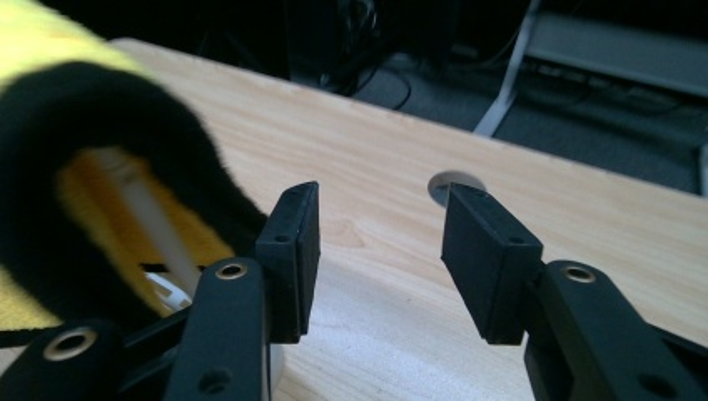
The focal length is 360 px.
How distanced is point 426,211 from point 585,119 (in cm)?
150.1

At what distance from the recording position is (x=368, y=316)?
232mm

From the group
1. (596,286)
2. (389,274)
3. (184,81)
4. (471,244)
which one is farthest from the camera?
(184,81)

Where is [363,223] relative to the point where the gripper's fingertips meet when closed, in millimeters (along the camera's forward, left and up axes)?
(174, 1, -11)

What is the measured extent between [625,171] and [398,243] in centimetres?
133.7

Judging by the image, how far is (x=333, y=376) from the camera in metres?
0.207

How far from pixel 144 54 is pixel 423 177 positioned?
1.458 feet

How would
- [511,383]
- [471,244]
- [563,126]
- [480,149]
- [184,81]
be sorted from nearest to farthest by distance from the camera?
[471,244]
[511,383]
[480,149]
[184,81]
[563,126]

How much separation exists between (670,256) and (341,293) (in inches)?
9.36

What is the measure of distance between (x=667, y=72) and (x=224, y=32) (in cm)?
154.1

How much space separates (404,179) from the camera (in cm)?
32.1

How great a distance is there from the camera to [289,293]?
74 mm

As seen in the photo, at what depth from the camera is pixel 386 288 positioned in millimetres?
246

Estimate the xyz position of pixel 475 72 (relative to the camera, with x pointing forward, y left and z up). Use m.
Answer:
(1.742, -0.586, 0.614)

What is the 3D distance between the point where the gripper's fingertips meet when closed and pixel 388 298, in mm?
142

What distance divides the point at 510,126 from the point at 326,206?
1.341 metres

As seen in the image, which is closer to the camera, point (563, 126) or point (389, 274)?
point (389, 274)

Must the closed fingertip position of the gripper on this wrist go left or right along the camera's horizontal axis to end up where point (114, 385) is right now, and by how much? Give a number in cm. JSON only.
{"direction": "left", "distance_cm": 4.4}

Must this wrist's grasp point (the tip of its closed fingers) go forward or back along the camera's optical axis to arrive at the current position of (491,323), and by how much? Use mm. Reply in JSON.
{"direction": "back", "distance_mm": 37}

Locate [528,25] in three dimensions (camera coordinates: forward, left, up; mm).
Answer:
(1271, -617, 614)

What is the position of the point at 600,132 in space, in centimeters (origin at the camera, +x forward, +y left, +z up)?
(140.3, -96.1, 26.2)

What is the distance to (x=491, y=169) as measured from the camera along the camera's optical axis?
12.94 inches

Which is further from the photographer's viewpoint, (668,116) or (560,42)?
(668,116)

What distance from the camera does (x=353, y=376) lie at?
0.207 m

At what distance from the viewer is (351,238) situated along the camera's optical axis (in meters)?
0.277

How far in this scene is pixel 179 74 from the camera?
0.465 metres

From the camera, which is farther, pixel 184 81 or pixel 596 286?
pixel 184 81
